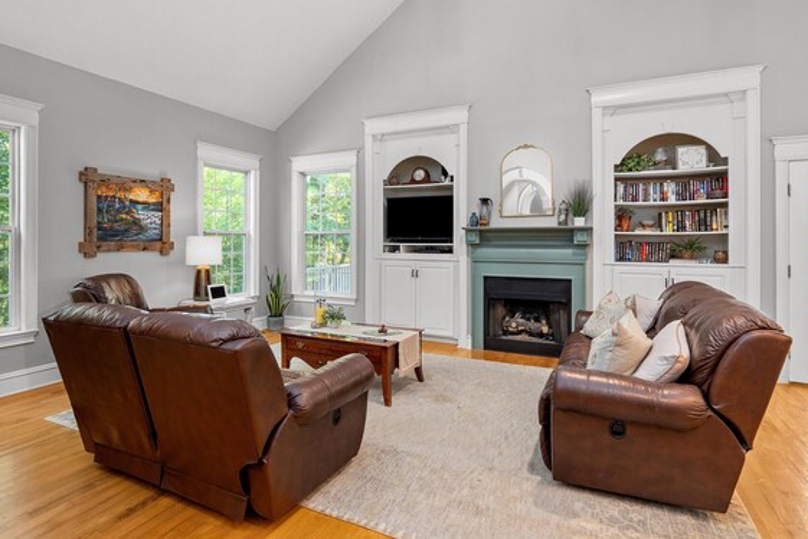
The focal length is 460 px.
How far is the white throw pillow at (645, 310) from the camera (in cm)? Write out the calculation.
Edges: (644, 295), (644, 331)
True size: about 26.7 cm
Size in pixels = 331 - 295 = 36 px
Distance = focal length * true size / size in pixels = 460 * 26.7 / 36 = 341.2 cm
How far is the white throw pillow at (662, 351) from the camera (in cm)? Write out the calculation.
Edges: (681, 320), (646, 381)
True size: about 33.8 cm
Size in pixels = sqrt((681 - 646)^2 + (381 - 320)^2) = 70 px
Distance = focal length * true size / size in pixels = 460 * 33.8 / 70 = 222.1 cm
